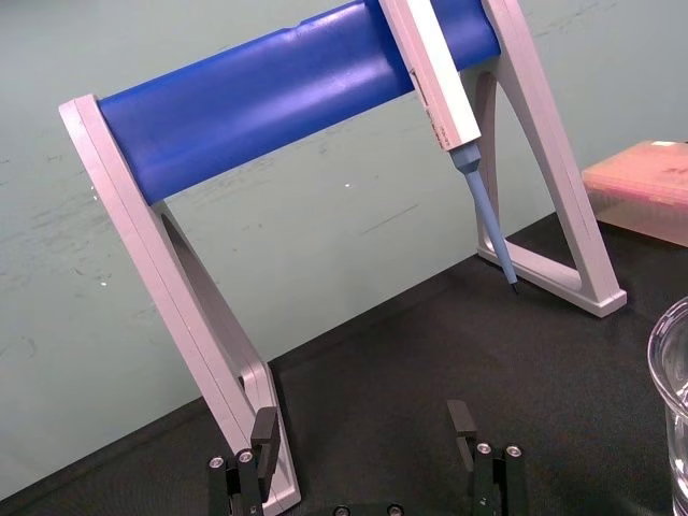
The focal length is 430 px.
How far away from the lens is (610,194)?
0.36 meters

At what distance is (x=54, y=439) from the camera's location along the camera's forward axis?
73.1cm

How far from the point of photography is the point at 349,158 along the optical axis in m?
0.67

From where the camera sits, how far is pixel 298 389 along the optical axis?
1.248 feet

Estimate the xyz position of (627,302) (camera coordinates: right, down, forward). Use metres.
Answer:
(0.208, 0.033, 0.315)

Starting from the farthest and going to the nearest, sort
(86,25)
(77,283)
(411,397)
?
(77,283) → (86,25) → (411,397)

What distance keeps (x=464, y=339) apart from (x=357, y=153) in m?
0.40

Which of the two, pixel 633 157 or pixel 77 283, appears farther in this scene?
pixel 77 283

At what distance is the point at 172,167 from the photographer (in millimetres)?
264

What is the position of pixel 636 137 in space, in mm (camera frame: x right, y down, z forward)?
(548, -230, 800)

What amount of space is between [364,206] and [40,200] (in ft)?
1.52

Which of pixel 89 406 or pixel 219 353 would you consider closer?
pixel 219 353

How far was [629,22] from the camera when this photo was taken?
70.6cm

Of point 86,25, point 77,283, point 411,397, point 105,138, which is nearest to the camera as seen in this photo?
point 105,138

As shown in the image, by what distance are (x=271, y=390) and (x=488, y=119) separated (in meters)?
0.29

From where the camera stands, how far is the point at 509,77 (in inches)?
11.11

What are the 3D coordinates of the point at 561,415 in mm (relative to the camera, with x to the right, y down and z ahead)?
(132, 97, 261)

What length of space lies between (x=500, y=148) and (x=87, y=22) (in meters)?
0.63

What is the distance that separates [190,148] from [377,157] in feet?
1.46

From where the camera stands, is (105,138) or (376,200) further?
(376,200)

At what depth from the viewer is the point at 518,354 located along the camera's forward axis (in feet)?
1.04

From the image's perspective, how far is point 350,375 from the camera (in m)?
0.37

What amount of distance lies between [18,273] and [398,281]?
22.87 inches
